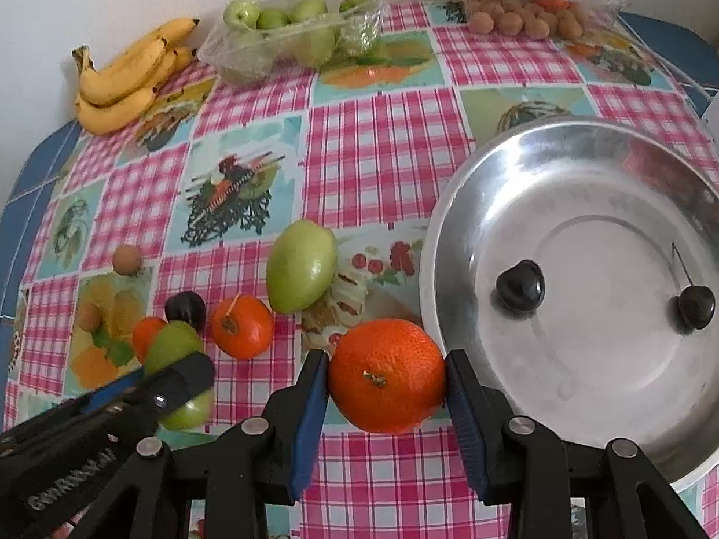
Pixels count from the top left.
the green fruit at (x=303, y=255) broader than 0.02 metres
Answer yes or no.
yes

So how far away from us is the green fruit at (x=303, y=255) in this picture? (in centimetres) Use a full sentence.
From the viewpoint of this photo, the green fruit at (x=303, y=255) is 18.4 centimetres away.

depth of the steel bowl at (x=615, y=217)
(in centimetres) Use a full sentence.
The steel bowl at (x=615, y=217) appears at a camera distance of 20.0 centimetres.

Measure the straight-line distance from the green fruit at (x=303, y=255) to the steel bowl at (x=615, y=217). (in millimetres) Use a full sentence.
Measured point to point, the green fruit at (x=303, y=255) and the steel bowl at (x=615, y=217) are 201 millimetres apart.

